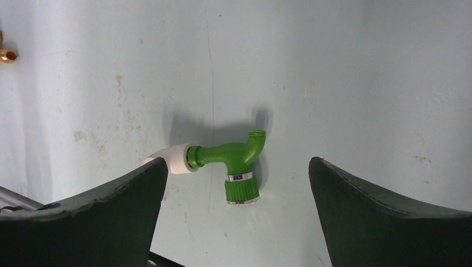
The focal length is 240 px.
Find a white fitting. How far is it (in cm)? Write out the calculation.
Pixel: (172, 154)
Edges: (168, 148), (170, 172)
Apparent span = √((170 - 168)² + (172 - 148)²) = 24 px
Real span ≈ 2.9 cm
Depth = focal length × real span / apparent span = 240 × 2.9 / 24 = 29.0 cm
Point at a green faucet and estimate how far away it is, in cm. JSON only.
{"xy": [236, 154], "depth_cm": 26.4}
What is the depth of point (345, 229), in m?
0.098
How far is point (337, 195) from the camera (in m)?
0.105
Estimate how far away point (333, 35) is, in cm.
23.5
